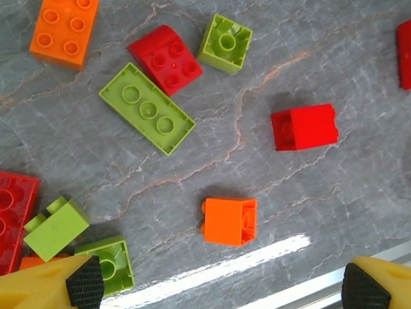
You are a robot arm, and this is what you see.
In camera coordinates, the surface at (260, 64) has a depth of 28.0 cm.
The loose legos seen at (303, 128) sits 25.4 cm from the camera.
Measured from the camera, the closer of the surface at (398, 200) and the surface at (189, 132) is the surface at (189, 132).
